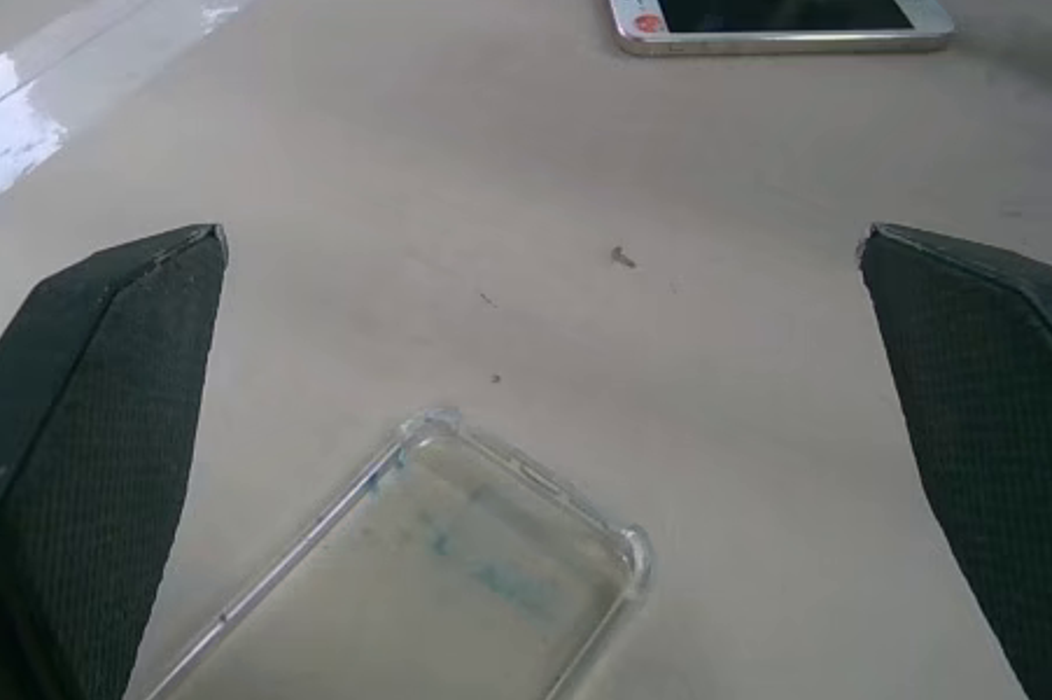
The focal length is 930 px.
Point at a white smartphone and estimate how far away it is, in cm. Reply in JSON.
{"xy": [738, 8], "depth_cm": 32.1}
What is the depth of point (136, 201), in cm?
26.0
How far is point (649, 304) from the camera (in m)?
0.23
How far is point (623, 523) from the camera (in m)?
0.18
